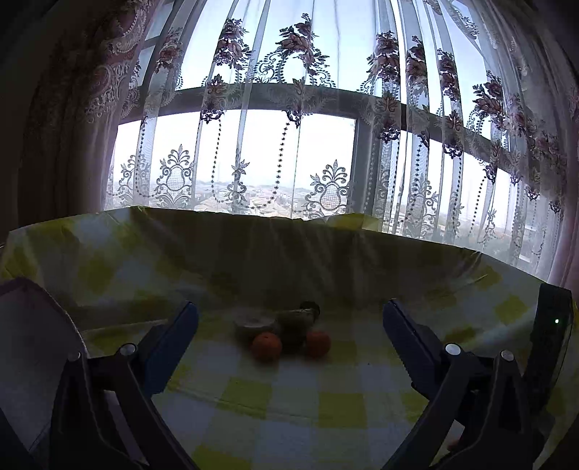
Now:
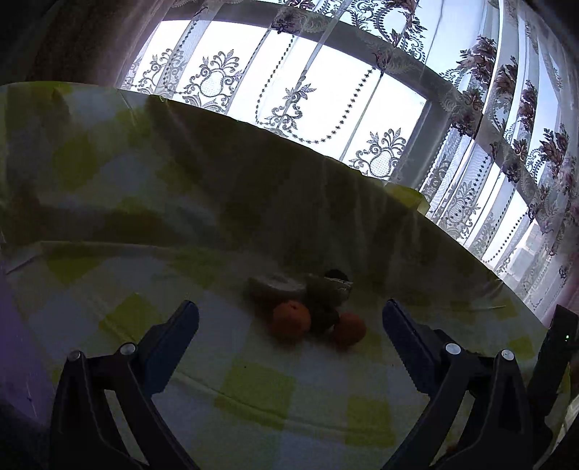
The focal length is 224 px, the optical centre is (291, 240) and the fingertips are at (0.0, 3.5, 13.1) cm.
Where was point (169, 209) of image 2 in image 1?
[170, 292]
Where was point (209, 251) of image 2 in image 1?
[208, 313]
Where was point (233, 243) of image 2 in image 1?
[224, 303]
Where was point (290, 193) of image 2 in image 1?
[254, 255]
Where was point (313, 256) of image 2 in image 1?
[287, 295]
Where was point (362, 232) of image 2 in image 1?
[321, 264]
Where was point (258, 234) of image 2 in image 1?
[241, 291]
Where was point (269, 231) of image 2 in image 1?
[249, 286]
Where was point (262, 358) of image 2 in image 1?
[250, 375]
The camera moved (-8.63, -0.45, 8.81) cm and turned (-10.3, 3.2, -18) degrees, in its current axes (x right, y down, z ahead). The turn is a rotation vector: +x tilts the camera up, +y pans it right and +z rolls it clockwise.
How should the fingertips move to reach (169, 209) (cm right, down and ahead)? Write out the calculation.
In image 1: (170, 292)
Lens distortion: too large to triangulate
Estimated depth ~ 24.6 cm
Right of the camera ~ -15.1 cm
Down from the camera ~ -3.8 cm
From the fingertips = (right, down, depth) - fingertips = (-15.1, -3.8, 24.6) - (0.0, 3.5, 13.1) = (-15.1, -7.3, 11.5) cm
Between the fingers? no
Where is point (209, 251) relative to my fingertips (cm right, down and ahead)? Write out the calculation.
In image 1: (208, 313)
Lens distortion: too large to triangulate
Estimated depth ~ 27.9 cm
Right of the camera ~ -10.7 cm
Down from the camera ~ 1.5 cm
From the fingertips = (right, down, depth) - fingertips = (-10.7, 1.5, 27.9) - (0.0, 3.5, 13.1) = (-10.7, -2.0, 14.8) cm
Between the fingers? no
